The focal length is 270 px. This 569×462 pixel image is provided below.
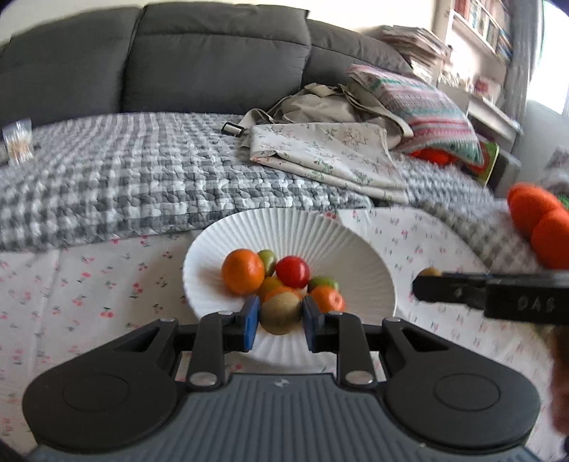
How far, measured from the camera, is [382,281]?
26.8cm

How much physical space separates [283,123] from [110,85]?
0.55 metres

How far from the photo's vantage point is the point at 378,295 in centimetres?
25.6

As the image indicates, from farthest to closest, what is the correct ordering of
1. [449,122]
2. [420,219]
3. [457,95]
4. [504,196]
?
[457,95]
[504,196]
[449,122]
[420,219]

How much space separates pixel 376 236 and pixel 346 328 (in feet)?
1.07

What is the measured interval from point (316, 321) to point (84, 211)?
0.33 m

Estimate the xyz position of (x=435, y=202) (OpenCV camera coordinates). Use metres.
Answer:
(0.305, -0.072, 0.454)

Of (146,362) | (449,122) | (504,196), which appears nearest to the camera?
(146,362)

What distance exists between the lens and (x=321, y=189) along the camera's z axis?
419 mm

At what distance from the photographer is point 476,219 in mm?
394

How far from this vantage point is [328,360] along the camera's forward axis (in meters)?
0.19

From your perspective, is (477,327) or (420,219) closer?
(477,327)

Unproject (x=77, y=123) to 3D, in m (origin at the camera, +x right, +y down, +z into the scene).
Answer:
(-0.555, -0.314, 0.511)

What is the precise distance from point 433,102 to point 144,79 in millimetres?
841

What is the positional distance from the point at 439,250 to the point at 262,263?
11.30 inches

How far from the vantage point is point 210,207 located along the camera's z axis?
340 millimetres

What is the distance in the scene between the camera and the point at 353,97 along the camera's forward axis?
0.67 meters

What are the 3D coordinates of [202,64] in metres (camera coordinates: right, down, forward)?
(-0.231, -0.516, 0.636)

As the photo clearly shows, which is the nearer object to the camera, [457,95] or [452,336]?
[452,336]

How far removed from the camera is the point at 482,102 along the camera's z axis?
3.267 ft

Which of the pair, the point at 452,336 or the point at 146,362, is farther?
the point at 452,336

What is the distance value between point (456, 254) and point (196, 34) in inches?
34.85

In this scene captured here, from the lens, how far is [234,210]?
350mm
